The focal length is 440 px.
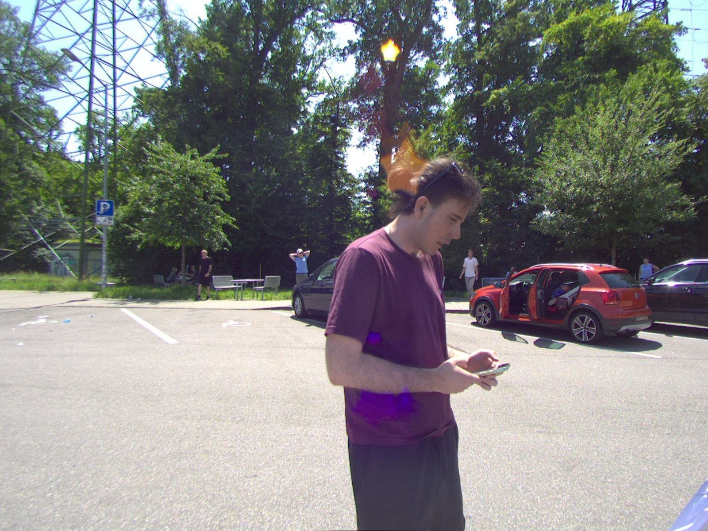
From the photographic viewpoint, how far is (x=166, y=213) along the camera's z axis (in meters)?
17.1

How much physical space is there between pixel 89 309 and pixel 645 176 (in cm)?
1882

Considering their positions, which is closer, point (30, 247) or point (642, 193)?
point (642, 193)

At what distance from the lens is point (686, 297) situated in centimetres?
907

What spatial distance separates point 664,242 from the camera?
2044 cm

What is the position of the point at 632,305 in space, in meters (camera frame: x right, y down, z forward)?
(5.12, 0.70, 7.90)

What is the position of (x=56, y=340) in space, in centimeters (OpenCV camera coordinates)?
(-541, 132, 826)

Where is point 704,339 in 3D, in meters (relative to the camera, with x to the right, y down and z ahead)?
(6.83, 1.39, 8.31)

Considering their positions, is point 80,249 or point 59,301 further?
point 80,249

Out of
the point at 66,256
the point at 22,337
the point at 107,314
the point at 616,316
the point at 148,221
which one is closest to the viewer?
the point at 616,316

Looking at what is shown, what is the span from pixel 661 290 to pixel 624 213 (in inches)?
309

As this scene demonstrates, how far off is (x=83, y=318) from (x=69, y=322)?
1.96ft

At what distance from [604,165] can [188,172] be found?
54.4 ft

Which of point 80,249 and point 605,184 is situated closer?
point 605,184

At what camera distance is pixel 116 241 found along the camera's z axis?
30904 mm

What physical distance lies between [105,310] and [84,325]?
3.28 metres

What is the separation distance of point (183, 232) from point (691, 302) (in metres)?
17.0

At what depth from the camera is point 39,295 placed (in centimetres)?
1744

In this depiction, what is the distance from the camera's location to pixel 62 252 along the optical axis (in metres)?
38.9

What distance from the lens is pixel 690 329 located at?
960 centimetres

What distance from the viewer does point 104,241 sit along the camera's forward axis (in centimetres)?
3122

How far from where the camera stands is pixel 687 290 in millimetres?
9102

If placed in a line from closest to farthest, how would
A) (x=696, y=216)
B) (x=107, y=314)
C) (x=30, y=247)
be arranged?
1. (x=107, y=314)
2. (x=696, y=216)
3. (x=30, y=247)
